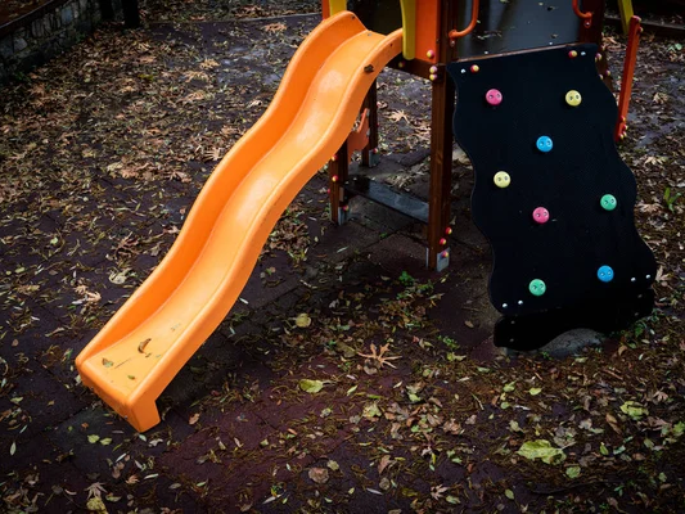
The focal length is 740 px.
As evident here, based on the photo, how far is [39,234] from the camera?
537 cm

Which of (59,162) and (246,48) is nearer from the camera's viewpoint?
(59,162)

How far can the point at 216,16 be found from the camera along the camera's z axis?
9626 millimetres

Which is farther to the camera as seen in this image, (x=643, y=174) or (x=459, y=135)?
(x=643, y=174)

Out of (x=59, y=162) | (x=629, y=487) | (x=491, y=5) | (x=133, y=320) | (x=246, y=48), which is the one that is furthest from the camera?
(x=246, y=48)

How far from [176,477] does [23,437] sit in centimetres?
87

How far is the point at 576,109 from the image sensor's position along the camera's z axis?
13.1 ft

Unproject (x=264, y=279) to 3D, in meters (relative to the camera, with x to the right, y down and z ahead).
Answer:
(-0.51, 0.15, 4.81)

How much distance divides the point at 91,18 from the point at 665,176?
6870 mm

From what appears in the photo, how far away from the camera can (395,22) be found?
16.1ft

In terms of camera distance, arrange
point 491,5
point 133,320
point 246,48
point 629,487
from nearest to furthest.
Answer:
point 629,487, point 133,320, point 491,5, point 246,48

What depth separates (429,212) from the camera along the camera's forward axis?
4601mm

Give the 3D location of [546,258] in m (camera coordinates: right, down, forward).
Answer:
(1.08, 0.01, 3.92)

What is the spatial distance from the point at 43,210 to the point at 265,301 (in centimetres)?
219

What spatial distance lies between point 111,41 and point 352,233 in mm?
5135

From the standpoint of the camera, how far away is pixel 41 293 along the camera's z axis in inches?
188

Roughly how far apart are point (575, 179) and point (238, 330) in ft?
6.84

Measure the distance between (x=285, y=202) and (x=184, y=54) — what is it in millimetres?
5144

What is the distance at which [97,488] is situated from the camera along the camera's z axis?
3.43 meters

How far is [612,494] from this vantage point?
3268mm

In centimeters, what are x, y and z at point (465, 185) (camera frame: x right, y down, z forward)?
(95, -55, 571)

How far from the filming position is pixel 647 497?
10.6ft
